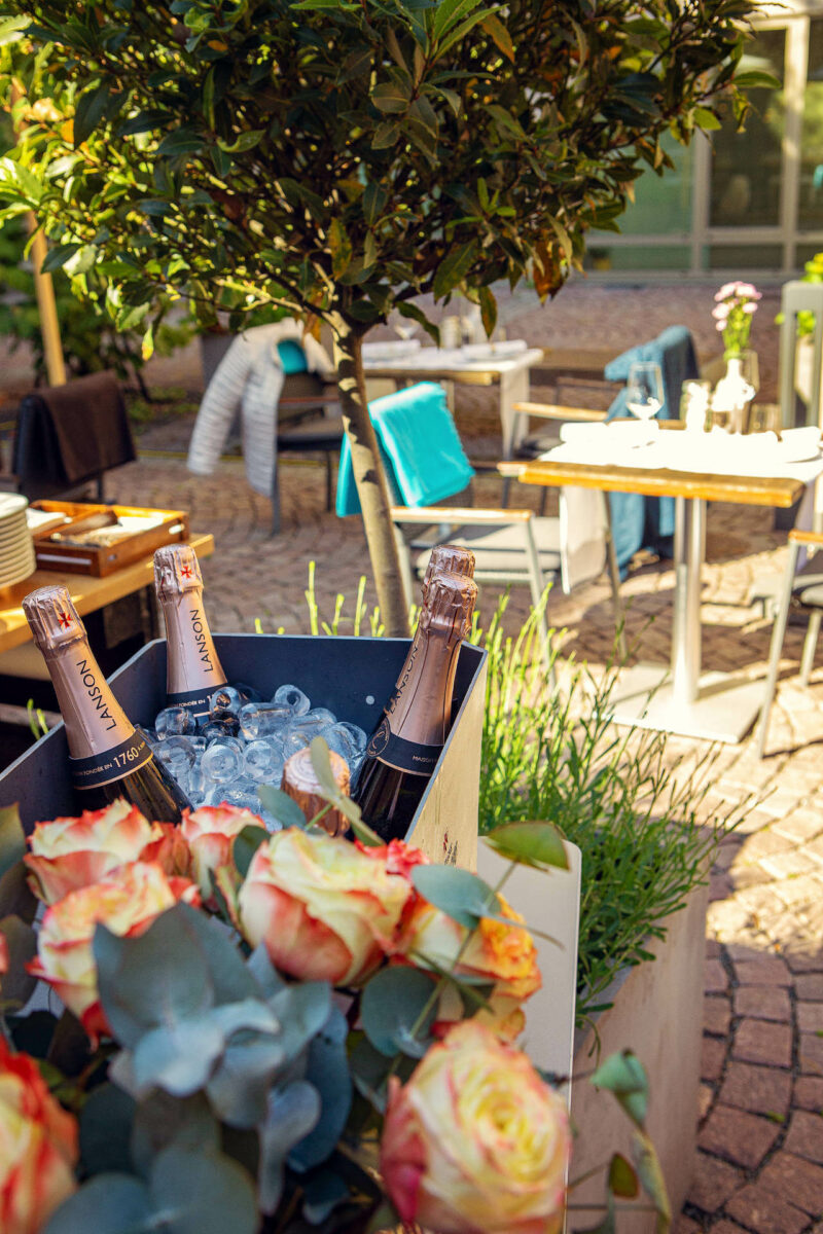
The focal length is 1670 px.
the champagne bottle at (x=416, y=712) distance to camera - 125.8 centimeters.
